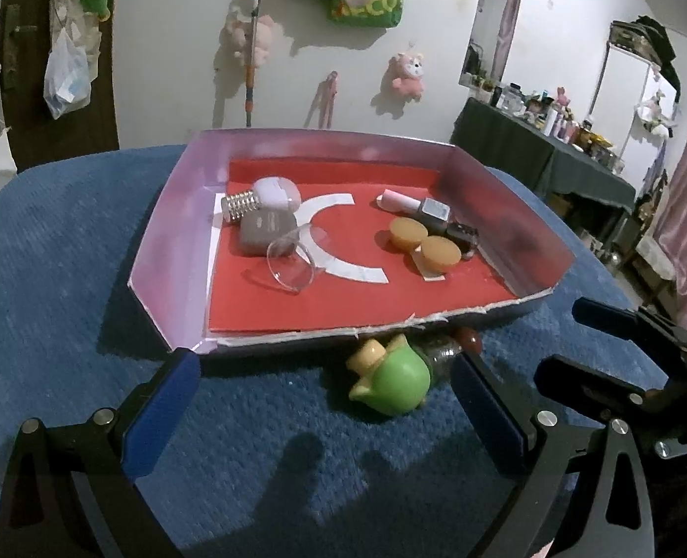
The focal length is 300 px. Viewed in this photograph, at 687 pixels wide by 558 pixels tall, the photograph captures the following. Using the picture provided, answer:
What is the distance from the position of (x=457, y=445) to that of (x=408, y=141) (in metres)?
0.317

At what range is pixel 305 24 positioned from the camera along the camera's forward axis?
985mm

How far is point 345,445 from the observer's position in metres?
0.150

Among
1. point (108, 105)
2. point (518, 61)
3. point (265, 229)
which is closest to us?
point (265, 229)

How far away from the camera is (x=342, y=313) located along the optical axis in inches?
8.39

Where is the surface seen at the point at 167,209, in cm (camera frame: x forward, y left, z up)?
(17.6, 11.7, 4.6)

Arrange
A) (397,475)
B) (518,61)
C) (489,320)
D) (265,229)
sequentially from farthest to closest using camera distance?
(518,61) > (265,229) > (489,320) > (397,475)

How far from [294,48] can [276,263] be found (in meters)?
1.310

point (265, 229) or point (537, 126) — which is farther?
point (537, 126)

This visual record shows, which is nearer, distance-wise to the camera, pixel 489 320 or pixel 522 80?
pixel 489 320

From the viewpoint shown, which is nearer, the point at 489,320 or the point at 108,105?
the point at 489,320

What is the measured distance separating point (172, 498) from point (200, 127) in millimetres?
1517

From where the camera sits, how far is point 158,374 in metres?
0.082

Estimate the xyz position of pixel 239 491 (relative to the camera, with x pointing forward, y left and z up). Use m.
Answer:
(0.119, 0.049, -0.108)

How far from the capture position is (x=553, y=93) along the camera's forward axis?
1409 millimetres

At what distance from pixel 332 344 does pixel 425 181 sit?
277mm

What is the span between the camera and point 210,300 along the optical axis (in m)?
0.197

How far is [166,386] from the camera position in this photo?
7.9cm

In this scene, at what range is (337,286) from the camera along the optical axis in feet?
0.761

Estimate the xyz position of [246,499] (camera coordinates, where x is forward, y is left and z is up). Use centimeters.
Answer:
(11.7, 4.6, -11.1)

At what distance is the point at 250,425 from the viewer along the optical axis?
0.481ft

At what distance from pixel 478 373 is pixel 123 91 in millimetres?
1641

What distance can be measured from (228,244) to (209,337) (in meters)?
0.095
